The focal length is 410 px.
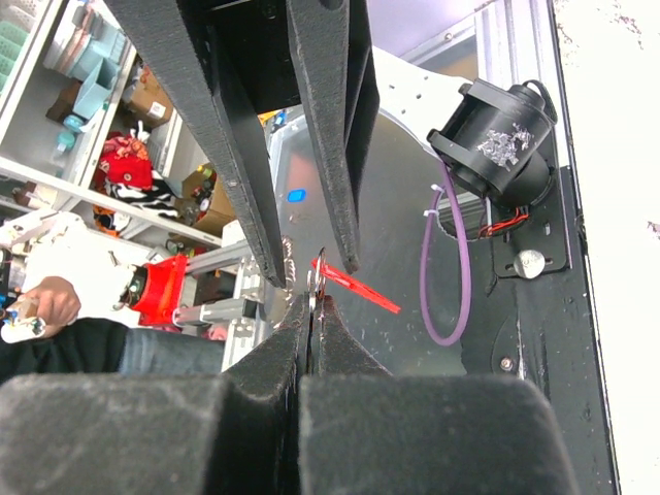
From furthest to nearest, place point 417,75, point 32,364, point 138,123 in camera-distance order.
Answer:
1. point 138,123
2. point 32,364
3. point 417,75

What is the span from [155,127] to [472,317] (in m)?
2.01

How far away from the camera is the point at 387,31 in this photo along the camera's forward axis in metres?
0.61

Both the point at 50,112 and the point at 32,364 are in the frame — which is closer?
the point at 32,364

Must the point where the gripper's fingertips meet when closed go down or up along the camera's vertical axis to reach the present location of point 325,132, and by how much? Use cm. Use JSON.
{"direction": "up", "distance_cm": 5.3}

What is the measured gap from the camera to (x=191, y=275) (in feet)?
2.99

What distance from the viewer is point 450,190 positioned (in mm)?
362

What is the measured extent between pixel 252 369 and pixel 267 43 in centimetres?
11.6

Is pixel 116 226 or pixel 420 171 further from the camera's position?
pixel 116 226

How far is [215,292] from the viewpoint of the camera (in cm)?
81.7

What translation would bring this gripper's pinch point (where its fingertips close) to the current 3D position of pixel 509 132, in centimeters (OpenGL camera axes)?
(14.7, 11.3, -17.1)

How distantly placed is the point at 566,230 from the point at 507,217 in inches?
2.35

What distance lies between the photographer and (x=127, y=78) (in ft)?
6.21

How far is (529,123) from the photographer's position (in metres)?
0.32

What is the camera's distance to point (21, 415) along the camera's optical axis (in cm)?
3.2

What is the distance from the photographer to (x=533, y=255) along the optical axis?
0.40 meters

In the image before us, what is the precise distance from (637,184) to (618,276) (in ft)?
0.29

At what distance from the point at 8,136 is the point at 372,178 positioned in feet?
6.41

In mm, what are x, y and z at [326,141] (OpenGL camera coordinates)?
(-2, 31, -117)

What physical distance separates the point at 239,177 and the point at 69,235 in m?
0.80

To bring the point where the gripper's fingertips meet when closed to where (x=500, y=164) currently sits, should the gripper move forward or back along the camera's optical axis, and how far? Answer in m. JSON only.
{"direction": "forward", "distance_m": 0.177}

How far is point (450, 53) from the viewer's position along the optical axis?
576 mm

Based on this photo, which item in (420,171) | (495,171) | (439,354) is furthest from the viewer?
(420,171)

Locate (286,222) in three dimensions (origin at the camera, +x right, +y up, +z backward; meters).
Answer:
(-0.083, 0.049, -0.727)

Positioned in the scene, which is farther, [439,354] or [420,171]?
[420,171]

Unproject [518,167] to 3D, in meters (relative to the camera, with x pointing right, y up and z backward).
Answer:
(0.154, 0.068, -0.334)

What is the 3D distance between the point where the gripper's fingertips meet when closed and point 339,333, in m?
0.04
